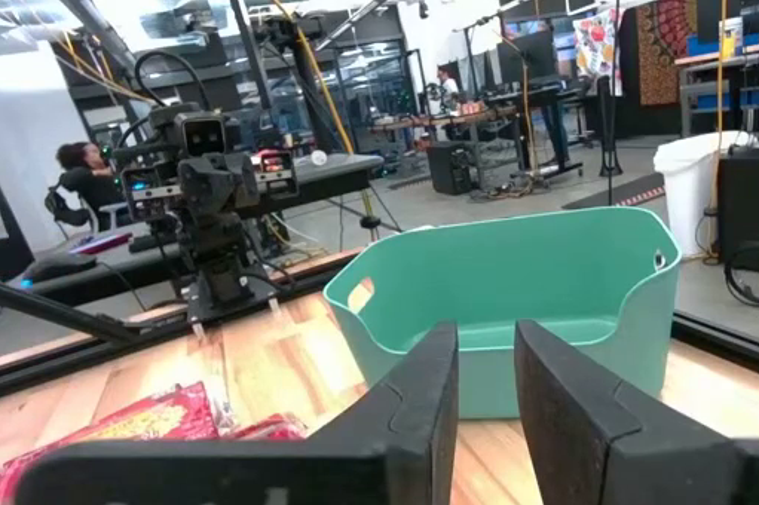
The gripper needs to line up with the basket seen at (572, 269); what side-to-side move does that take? 11.9 centimetres right.
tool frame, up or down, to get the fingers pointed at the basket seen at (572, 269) Down.
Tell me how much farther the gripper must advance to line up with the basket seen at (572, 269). About 35.8 centimetres.
